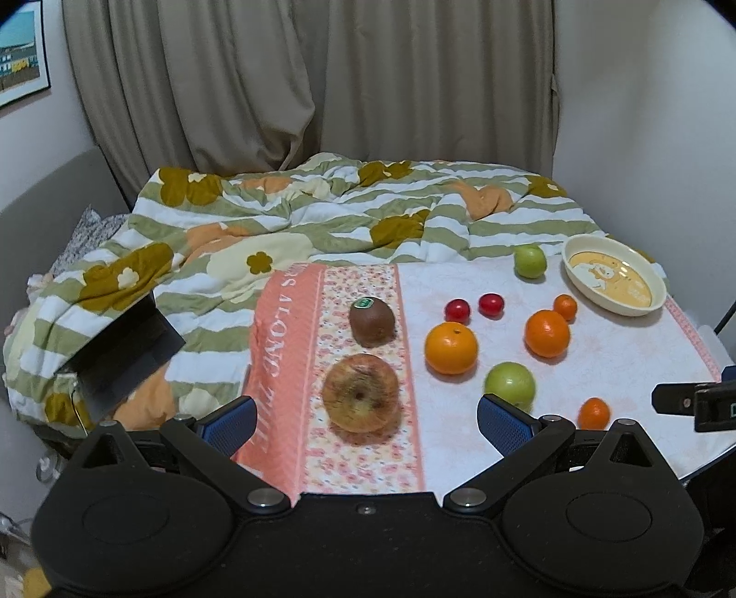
The depth of the kiwi at pixel (371, 321) is 38.9 cm.
The depth of the surface at (165, 88) minus the depth of the red apple at pixel (360, 392) comes out to 74.0 cm.
The distance from the surface at (424, 119) to the red apple at pixel (360, 392) is 144.5 cm.
Between the surface at (460, 237) and the surface at (393, 31), the one closer to the camera is the surface at (460, 237).
Between the surface at (214, 206) and the surface at (386, 296), the one closer to the camera is the surface at (386, 296).
From the camera's viewpoint, the closer of the surface at (406, 371) and the surface at (424, 119) is the surface at (406, 371).
The distance of the kiwi at pixel (371, 321) from the surface at (165, 88) is about 147.9 cm.
